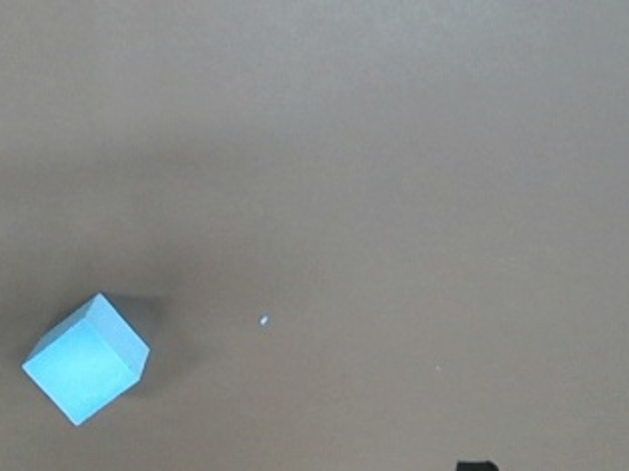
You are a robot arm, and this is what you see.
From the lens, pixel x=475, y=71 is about 582 millimeters away.
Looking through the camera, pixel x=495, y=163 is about 600 millimeters away.
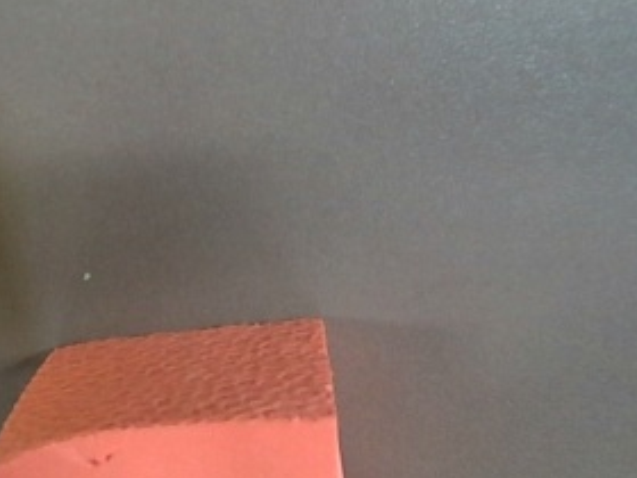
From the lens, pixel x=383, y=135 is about 191 millimeters away.
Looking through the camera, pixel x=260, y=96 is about 188 millimeters away.
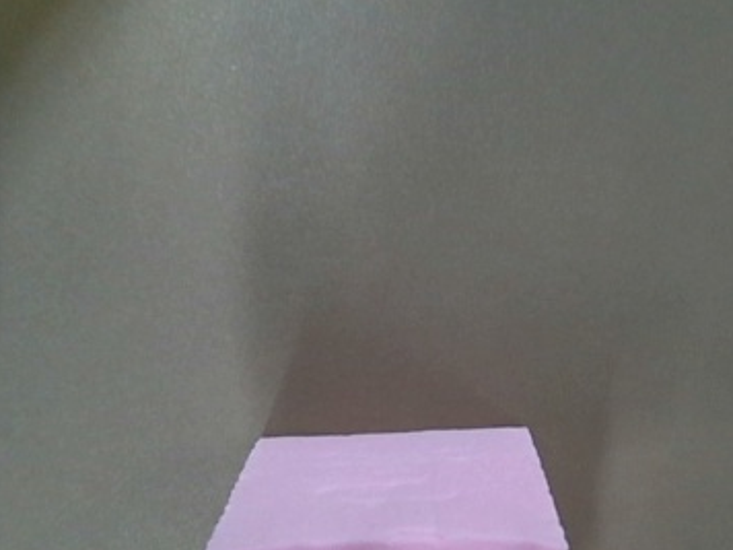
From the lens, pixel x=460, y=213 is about 180 millimeters away.
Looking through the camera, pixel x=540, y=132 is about 178 millimeters away.
